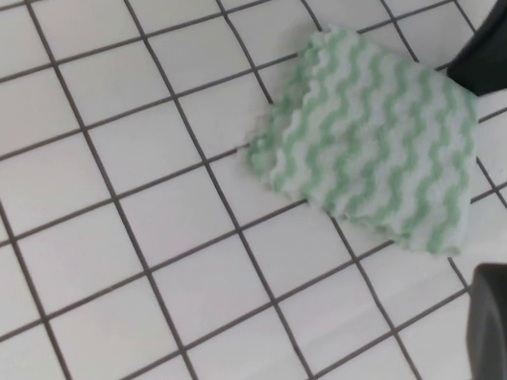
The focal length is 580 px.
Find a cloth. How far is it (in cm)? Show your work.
Position in the image: (366, 137)
Edges: (283, 96), (470, 181)
Span in pixels = sqrt((470 - 283)^2 + (181 - 96)^2) = 205 px
True span: about 11.6 cm
Distance from the camera = focal length * true span / span in pixels = 580 * 11.6 / 205 = 32.8 cm
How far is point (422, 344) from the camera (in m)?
0.291
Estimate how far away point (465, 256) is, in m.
0.312
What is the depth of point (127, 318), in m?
0.268
